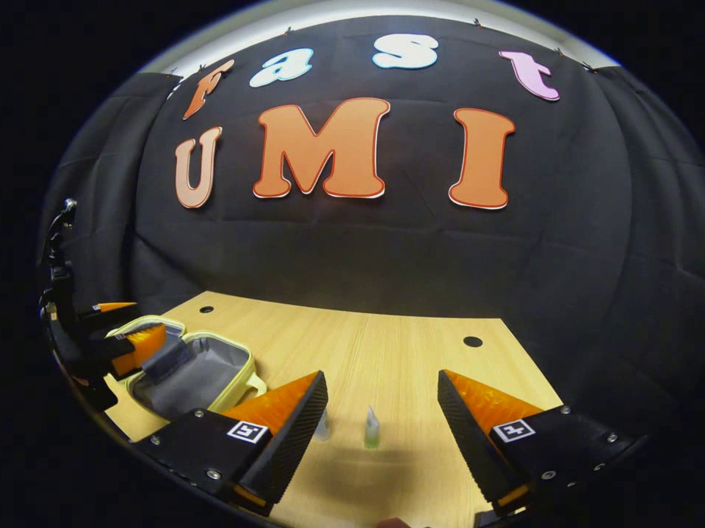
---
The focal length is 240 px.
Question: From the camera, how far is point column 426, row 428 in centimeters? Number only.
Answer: 30.0

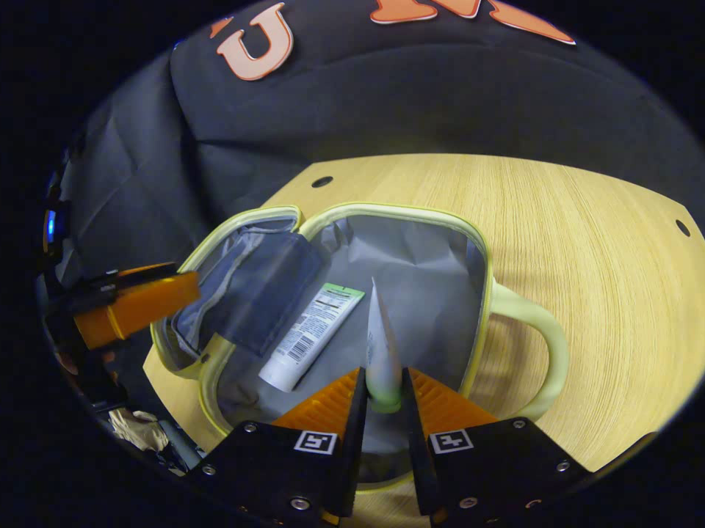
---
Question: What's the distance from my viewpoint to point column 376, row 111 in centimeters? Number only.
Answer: 43.9

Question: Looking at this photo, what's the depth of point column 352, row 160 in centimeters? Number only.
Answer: 60.1

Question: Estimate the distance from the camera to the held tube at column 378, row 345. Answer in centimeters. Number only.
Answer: 12.8

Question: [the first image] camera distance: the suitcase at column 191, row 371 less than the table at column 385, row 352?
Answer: Yes.

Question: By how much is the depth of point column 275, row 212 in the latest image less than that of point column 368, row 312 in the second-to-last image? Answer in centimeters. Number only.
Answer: 36.8

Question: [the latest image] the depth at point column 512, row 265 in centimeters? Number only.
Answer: 23.5

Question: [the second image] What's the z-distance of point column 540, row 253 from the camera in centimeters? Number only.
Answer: 23.0

